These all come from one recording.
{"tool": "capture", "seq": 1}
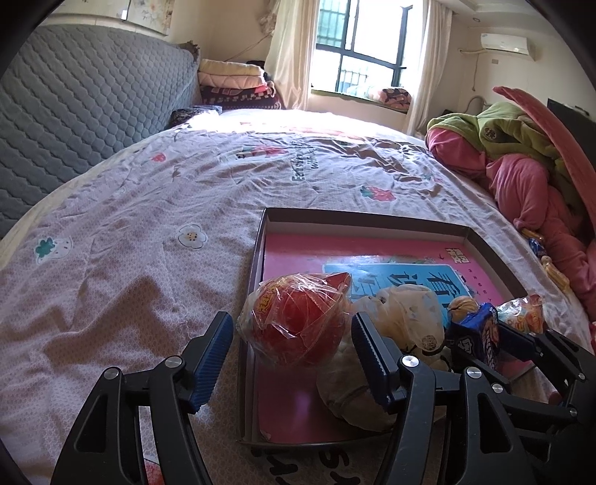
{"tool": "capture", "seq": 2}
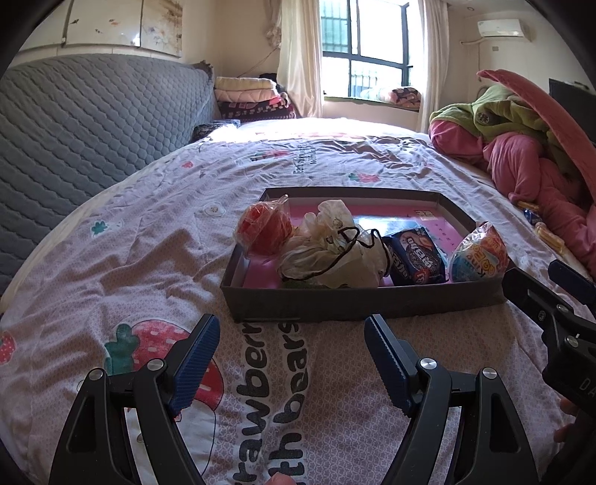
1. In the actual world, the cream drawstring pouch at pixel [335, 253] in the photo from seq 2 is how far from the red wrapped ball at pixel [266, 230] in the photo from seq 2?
The distance is about 57 millimeters.
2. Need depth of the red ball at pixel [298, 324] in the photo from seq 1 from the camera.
The depth is 93 millimeters.
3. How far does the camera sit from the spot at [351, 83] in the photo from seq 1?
About 2603 millimeters from the camera.
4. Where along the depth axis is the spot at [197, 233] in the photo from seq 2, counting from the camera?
Maybe 286 millimeters.
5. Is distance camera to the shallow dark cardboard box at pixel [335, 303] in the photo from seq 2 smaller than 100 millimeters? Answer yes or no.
No
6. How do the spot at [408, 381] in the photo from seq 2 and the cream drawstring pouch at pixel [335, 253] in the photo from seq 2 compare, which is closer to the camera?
The spot at [408, 381] in the photo from seq 2.
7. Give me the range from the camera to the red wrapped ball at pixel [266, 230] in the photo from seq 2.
Estimated at 181 millimeters.
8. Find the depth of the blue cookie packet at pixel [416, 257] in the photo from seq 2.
Estimated at 181 millimeters.
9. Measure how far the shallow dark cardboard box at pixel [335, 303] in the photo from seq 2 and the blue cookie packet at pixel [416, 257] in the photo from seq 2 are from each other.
It's about 83 millimeters.
